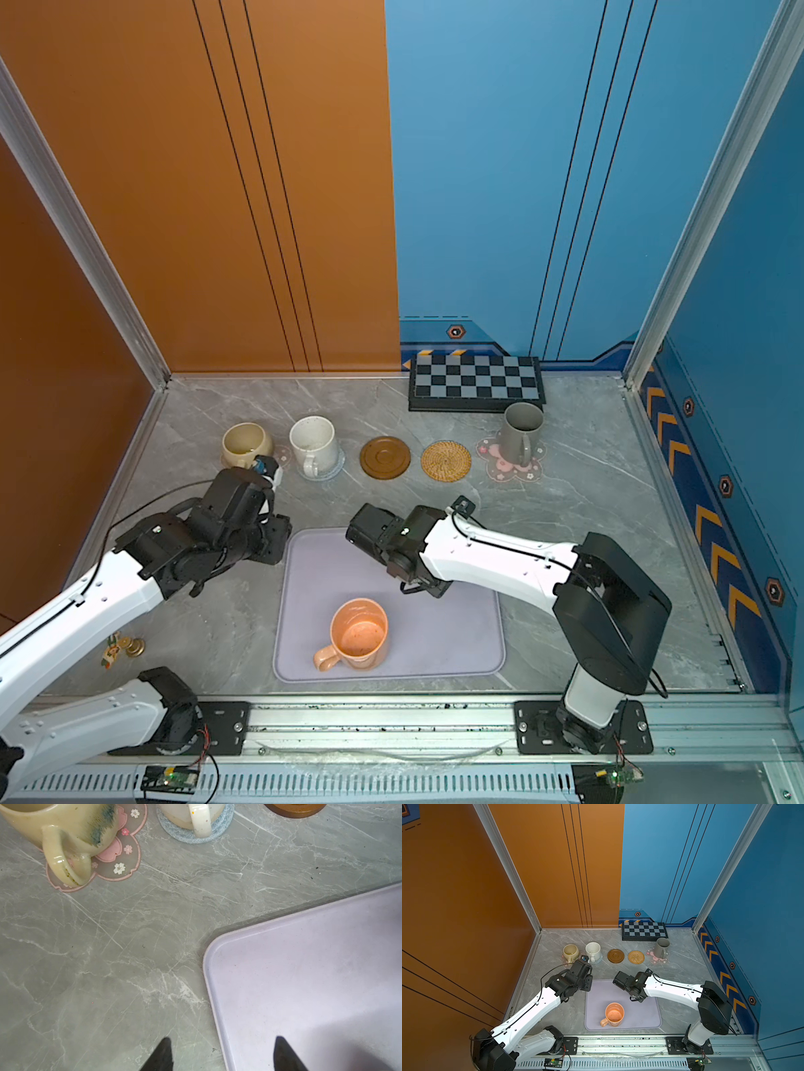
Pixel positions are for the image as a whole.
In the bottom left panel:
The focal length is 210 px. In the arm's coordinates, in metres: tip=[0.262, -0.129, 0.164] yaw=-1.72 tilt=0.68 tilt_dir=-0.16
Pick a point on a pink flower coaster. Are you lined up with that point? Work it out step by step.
Pink flower coaster: at (123, 850)
Spot straight below the gripper: (220, 1006)
Error right in the image ≈ -0.123 m
Error up in the image ≈ 0.181 m
Image right, in the arm's axes = (cos(yaw), sin(yaw)) = (cos(-1.72), sin(-1.72)) = (-0.149, -0.989)
Image up, in the arm's axes = (-sin(yaw), cos(yaw)) = (0.989, -0.149)
Move = error right × image right + error up × image up = -0.123 × (-0.149, -0.989) + 0.181 × (0.989, -0.149) = (0.197, 0.095) m
Target = tip + move = (0.262, -0.129) + (0.197, 0.095) = (0.459, -0.034) m
Distance to move = √(0.197² + 0.095²) = 0.219 m
Lined up (within 0.02 m)? 0.219 ≥ 0.02, so no
